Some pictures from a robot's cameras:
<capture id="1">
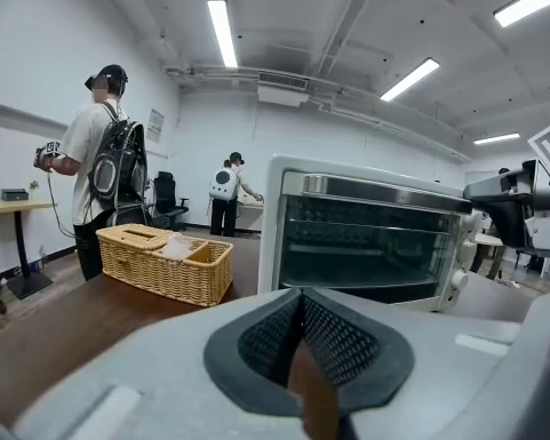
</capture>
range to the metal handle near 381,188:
0.19 m
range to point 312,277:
0.28 m
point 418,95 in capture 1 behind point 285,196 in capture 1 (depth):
2.15 m
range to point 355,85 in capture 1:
2.76 m
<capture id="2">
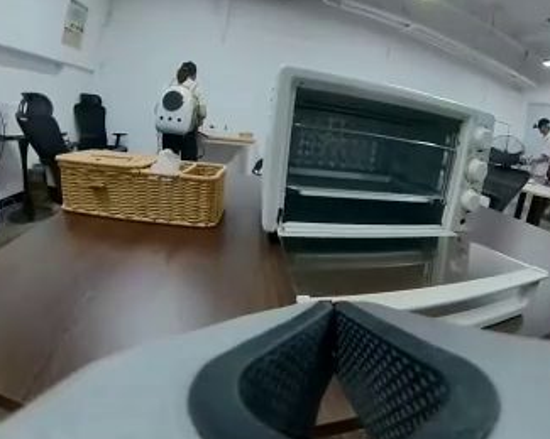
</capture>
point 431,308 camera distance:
0.20 m
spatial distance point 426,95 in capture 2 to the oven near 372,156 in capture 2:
0.28 m
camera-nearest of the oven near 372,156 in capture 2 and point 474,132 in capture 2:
point 474,132 in capture 2
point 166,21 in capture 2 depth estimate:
2.85 m
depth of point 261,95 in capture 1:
2.96 m
